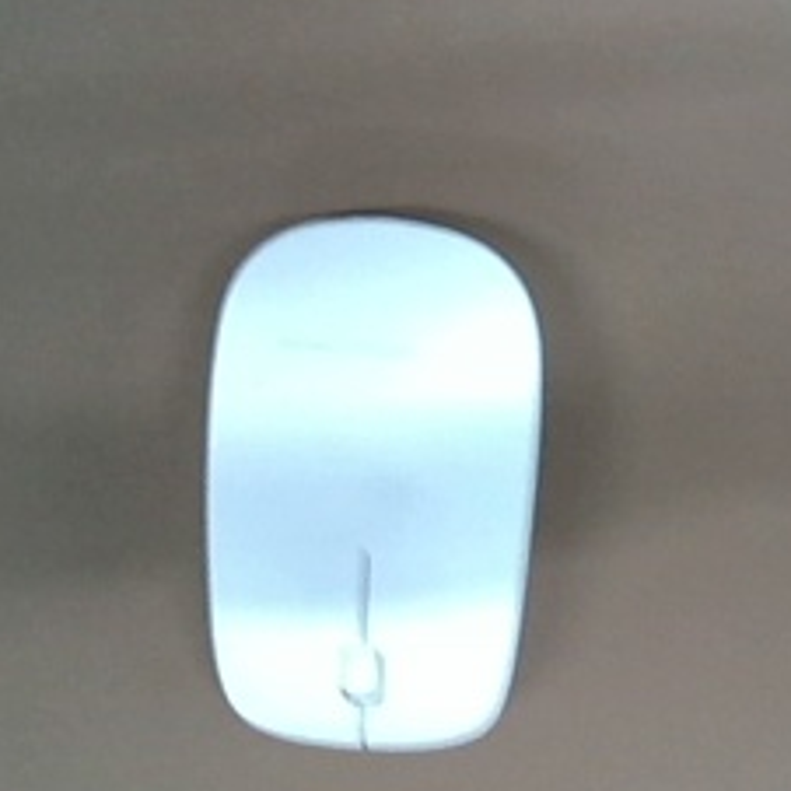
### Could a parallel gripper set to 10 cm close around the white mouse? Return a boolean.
True

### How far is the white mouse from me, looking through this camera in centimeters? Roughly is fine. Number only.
25

